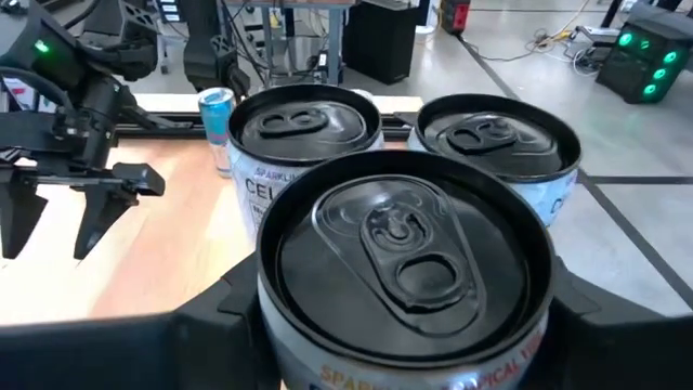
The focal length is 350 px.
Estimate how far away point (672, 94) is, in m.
2.961
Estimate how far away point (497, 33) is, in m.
4.017
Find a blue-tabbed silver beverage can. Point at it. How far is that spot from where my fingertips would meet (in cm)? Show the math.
Where the fingertips would meet: at (379, 254), depth ≈ 10.9 cm
Blue-tabbed silver beverage can: at (214, 98), depth ≈ 51.1 cm
Forward = object depth - fingertip depth = 51.1 - 10.9 = 40.2 cm
Right of the fingertips ≈ -20.0 cm
Down from the fingertips ≈ -15.8 cm
Total distance = sqrt(forward^2 + right^2 + down^2) = sqrt(40.2^2 + (-20.0)^2 + (-15.8)^2) = 47.6 cm
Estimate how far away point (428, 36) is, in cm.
391.6
